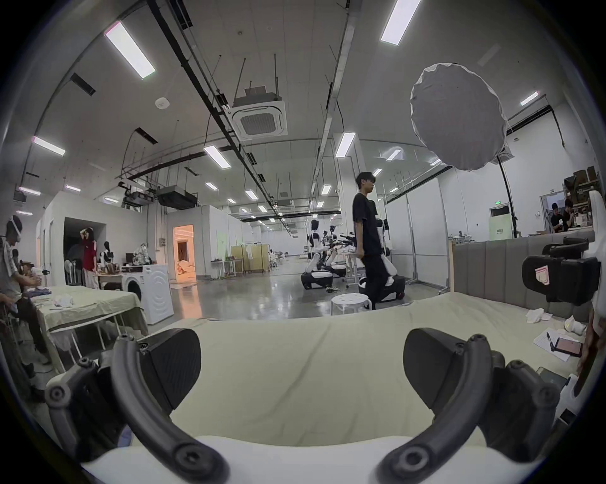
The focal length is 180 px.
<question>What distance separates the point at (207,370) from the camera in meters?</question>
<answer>0.49 m.</answer>
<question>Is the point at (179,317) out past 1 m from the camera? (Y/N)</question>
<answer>Y.</answer>
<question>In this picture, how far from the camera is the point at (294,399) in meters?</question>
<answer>0.37 m.</answer>
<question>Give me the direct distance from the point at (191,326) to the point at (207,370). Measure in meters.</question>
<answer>0.54 m.</answer>
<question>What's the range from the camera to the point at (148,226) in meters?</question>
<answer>5.76 m.</answer>
